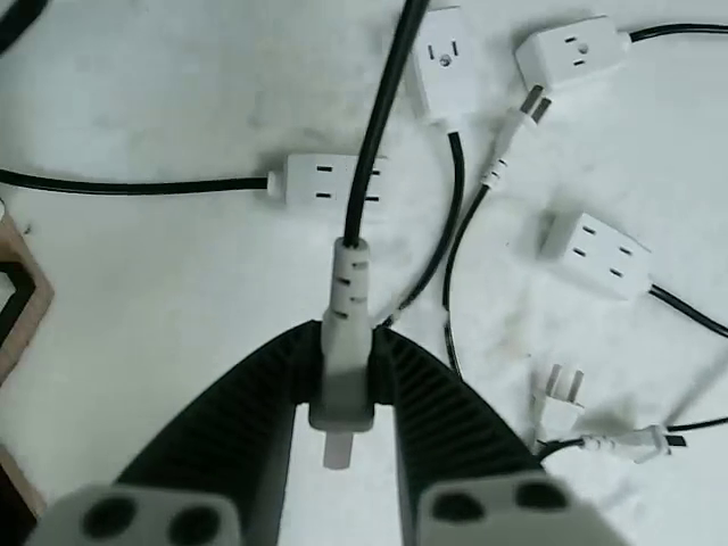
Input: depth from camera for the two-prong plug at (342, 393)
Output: about 12.3 cm
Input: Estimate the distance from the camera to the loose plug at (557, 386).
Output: about 26.2 cm
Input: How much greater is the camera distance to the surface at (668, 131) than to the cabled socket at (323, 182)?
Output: about 5.2 cm
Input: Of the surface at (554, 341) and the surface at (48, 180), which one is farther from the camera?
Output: the surface at (554, 341)
